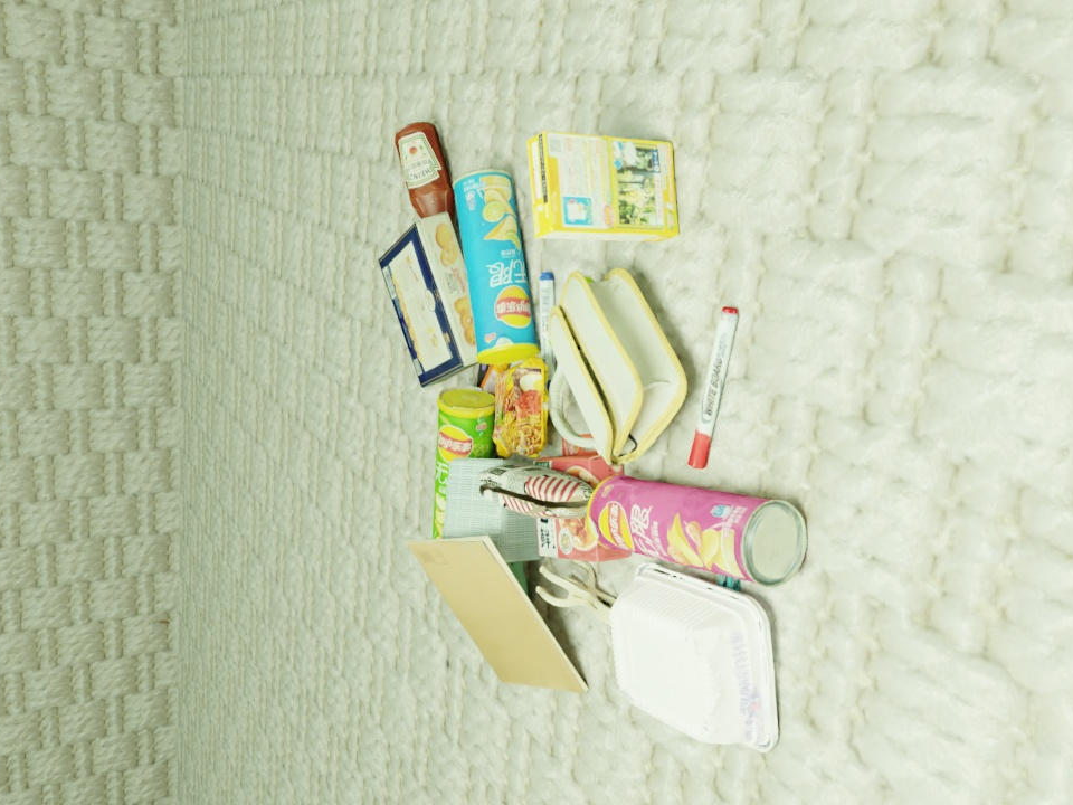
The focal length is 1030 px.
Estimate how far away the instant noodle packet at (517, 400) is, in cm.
113.1
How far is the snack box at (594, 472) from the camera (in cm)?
105.3
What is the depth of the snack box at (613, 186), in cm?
90.3
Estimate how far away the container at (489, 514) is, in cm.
114.6
